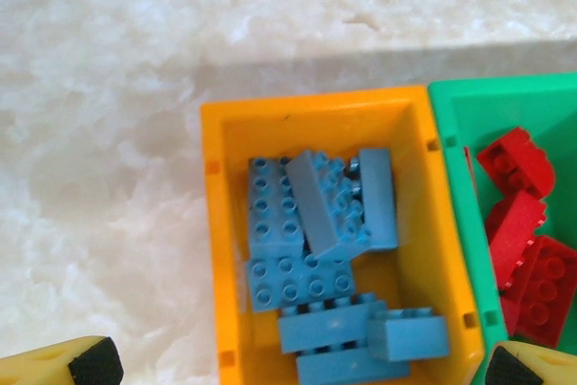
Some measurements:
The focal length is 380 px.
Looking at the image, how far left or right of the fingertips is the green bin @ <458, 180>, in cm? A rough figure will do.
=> right 8 centimeters
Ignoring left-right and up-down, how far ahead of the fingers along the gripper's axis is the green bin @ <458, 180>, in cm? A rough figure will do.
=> 11 centimeters
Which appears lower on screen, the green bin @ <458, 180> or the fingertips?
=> the fingertips
